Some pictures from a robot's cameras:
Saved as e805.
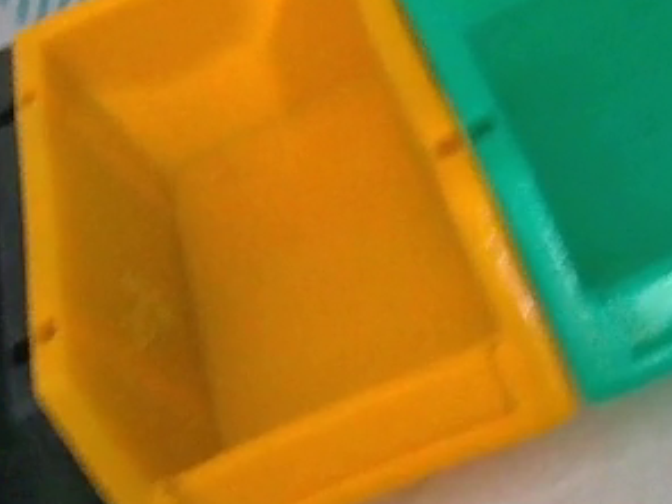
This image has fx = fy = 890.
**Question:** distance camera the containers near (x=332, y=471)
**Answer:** The estimated depth of the containers near (x=332, y=471) from the camera is 23.3 cm.

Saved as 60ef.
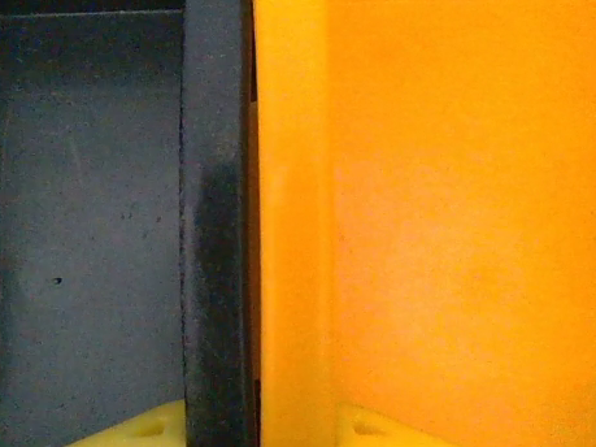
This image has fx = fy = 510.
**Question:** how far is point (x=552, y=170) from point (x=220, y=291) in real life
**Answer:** The Euclidean distance from point (x=220, y=291) to point (x=552, y=170) measures 10.7 cm.

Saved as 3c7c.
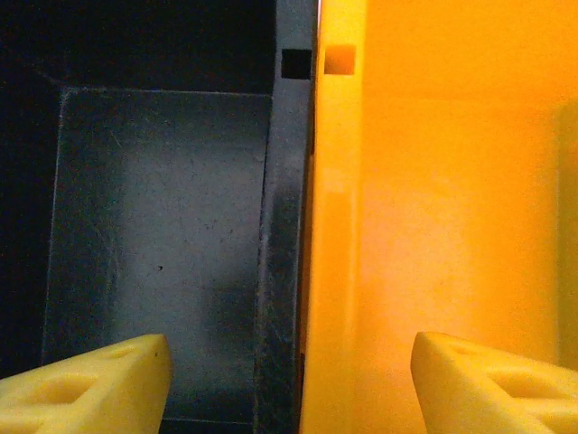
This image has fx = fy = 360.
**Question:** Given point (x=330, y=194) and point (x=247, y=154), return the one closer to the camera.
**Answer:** In the depth comparison of point (x=330, y=194) and point (x=247, y=154), the closer one is point (x=330, y=194).

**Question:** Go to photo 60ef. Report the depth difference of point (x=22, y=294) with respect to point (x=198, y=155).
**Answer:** Compared with point (x=198, y=155), point (x=22, y=294) is farther from the lens by 8.3 cm.

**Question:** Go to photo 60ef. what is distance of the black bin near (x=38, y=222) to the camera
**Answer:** Along the camera's viewing axis, the black bin near (x=38, y=222) is 15.4 cm out.

